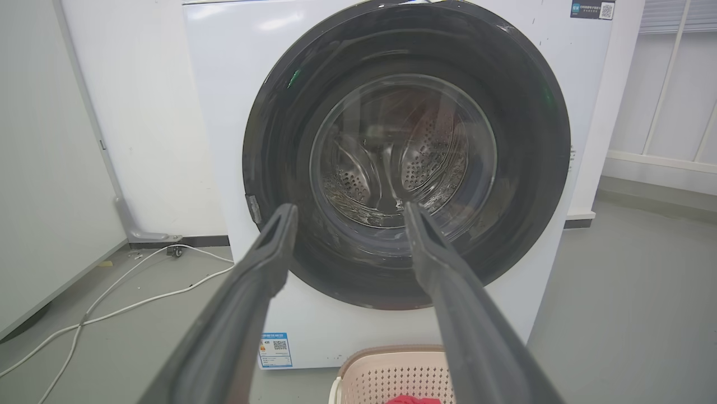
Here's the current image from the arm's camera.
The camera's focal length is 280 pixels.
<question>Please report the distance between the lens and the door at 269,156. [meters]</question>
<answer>0.405 m</answer>
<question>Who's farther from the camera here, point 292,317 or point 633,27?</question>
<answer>point 633,27</answer>
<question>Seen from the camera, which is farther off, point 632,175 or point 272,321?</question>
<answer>point 632,175</answer>
